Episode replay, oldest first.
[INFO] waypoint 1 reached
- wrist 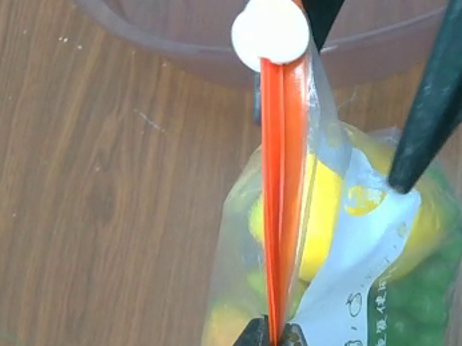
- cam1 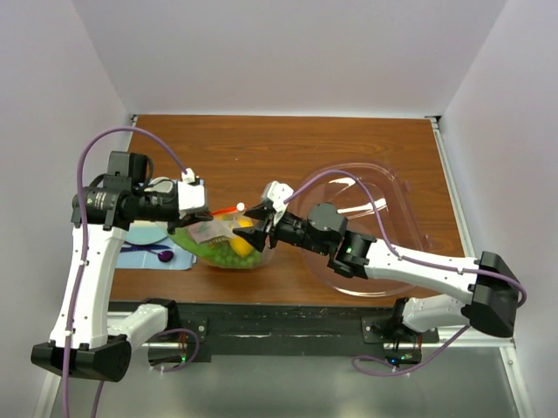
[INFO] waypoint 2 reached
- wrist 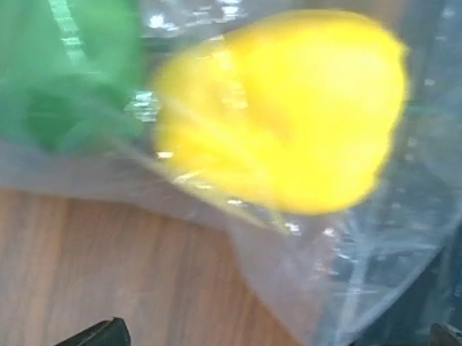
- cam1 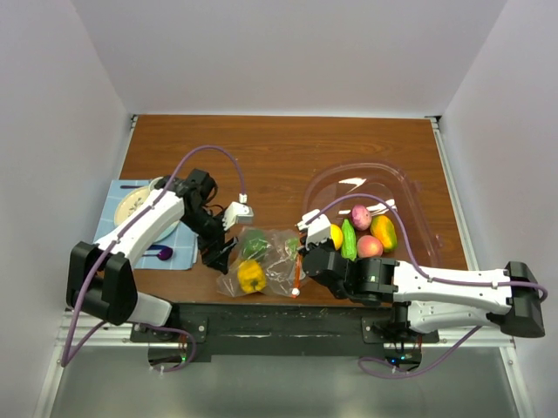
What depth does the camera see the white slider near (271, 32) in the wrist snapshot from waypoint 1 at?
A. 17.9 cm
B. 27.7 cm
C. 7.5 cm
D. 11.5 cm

D

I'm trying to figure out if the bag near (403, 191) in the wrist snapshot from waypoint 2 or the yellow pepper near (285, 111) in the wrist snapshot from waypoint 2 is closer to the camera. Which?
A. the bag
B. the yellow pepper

B

